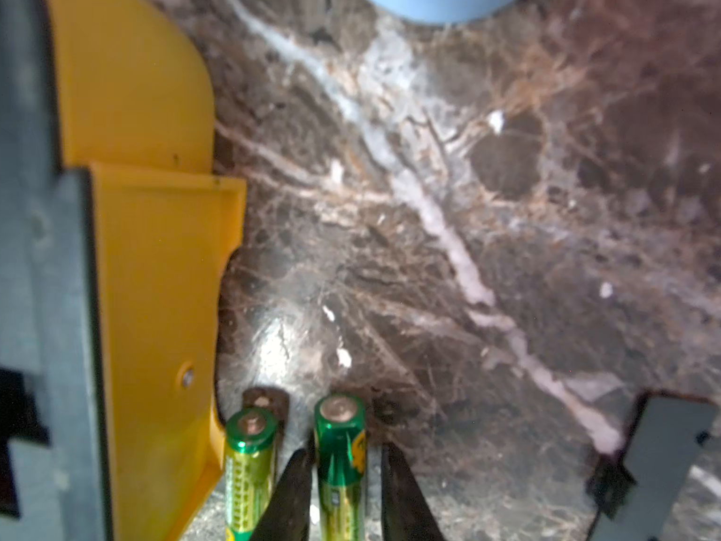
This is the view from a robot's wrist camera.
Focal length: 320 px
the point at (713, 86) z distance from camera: 7.0 cm
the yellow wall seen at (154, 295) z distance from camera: 5.5 cm
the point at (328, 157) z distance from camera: 7.5 cm
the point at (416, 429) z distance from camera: 9.2 cm
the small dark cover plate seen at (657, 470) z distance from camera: 8.9 cm
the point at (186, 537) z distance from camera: 10.7 cm
